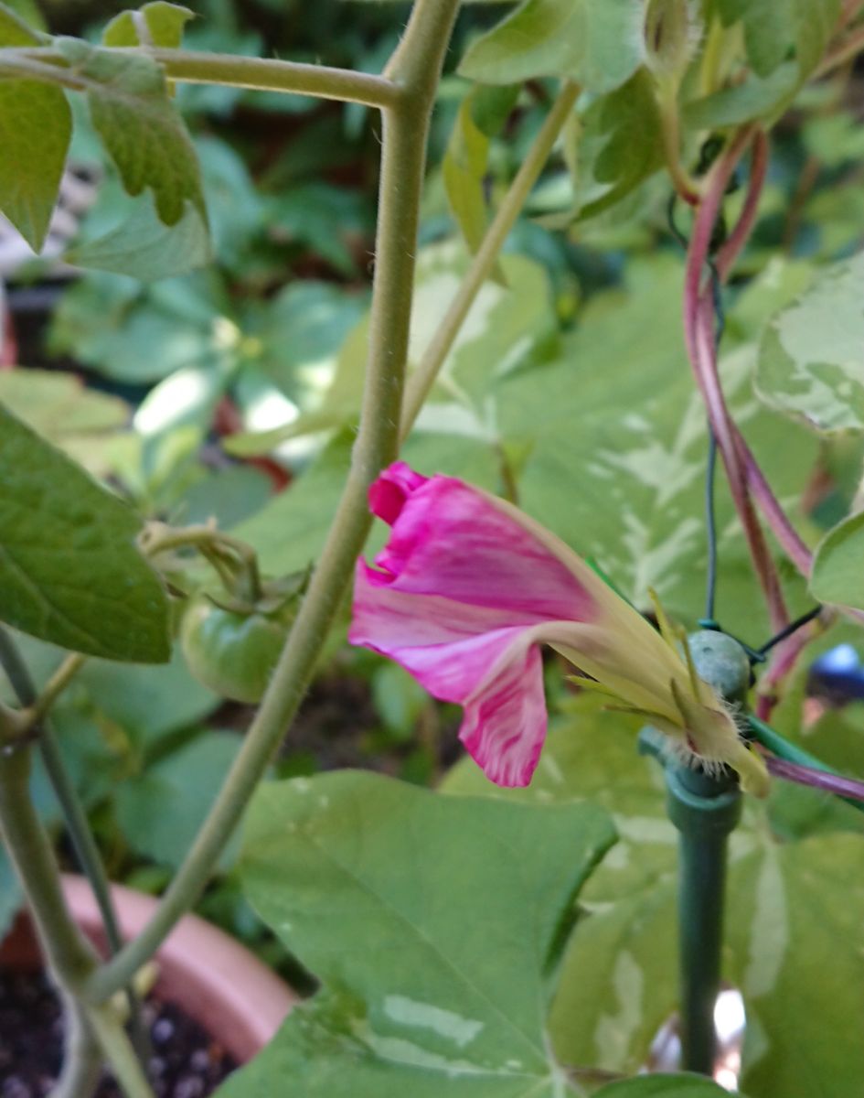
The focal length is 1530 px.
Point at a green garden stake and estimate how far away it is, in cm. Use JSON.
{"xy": [703, 855], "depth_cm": 34.4}
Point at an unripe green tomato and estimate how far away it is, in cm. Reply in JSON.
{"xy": [231, 647], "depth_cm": 40.1}
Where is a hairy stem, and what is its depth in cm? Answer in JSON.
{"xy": [220, 72], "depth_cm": 29.6}
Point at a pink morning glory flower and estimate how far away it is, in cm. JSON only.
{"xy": [504, 617], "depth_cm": 28.0}
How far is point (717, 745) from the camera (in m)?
0.303
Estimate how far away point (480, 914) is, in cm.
38.9
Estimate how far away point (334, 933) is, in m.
0.392
